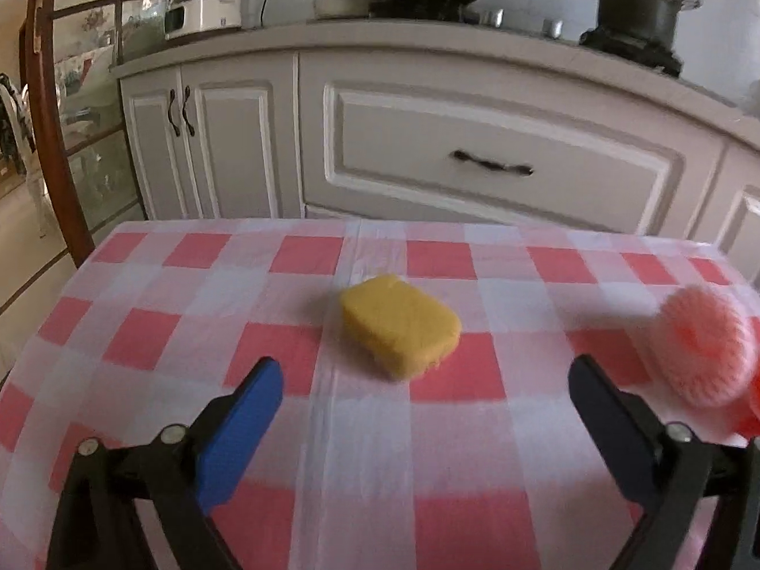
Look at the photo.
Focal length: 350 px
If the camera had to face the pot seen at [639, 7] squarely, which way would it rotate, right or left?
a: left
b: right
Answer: b
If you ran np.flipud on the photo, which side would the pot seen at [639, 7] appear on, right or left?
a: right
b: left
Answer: a
